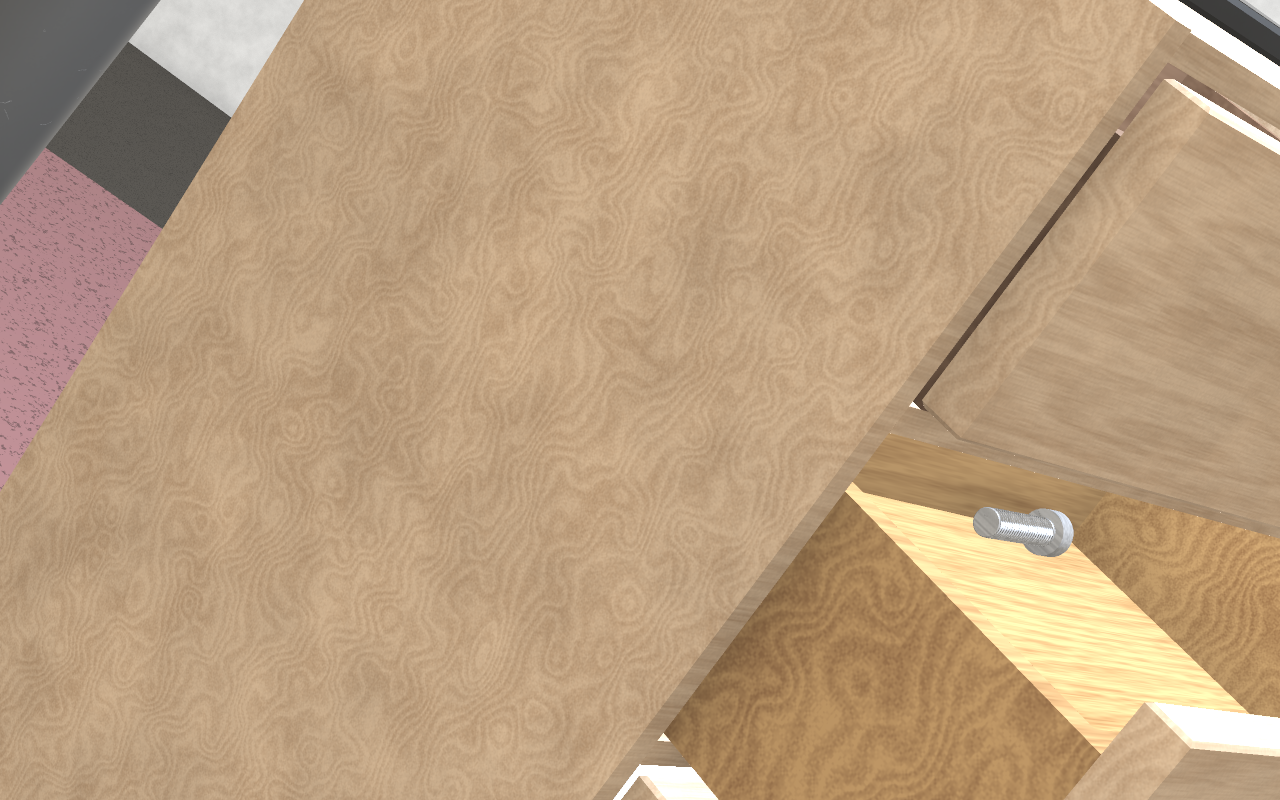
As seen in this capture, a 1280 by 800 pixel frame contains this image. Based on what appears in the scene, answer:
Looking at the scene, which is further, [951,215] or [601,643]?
[601,643]

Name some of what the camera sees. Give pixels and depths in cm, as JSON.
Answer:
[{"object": "bolt", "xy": [1027, 529], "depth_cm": 74.8}]

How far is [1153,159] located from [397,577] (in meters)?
0.194

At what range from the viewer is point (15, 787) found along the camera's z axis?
597 millimetres

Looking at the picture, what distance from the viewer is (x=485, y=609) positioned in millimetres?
507

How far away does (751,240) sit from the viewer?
0.478 meters

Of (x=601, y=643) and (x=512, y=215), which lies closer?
(x=601, y=643)

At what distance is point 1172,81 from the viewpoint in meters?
0.436

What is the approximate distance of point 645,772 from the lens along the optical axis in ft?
2.213

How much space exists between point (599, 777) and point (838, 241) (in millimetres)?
120

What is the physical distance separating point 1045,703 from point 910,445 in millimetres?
280

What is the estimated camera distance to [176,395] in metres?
0.582

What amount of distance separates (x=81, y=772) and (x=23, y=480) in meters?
0.082

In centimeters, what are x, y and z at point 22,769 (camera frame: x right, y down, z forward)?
(-15.7, 9.4, 59.6)

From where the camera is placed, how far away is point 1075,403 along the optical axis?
0.469 meters

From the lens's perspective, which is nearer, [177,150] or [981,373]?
[981,373]

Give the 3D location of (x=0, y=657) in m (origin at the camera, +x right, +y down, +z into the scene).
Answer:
(-0.166, 0.067, 0.609)

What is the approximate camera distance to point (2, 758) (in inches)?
23.69
